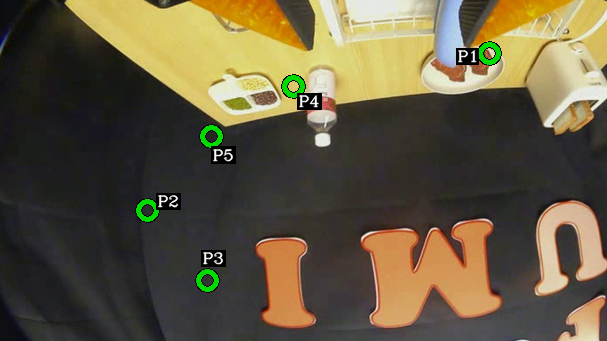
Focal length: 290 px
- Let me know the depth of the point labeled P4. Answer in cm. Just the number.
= 65.0
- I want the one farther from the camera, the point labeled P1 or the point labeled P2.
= point labeled P2
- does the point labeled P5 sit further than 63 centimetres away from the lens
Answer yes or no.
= yes
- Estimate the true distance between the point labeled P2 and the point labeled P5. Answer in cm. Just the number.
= 37.9
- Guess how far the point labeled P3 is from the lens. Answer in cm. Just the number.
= 80.7
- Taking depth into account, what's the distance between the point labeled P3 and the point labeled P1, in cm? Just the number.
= 102.2
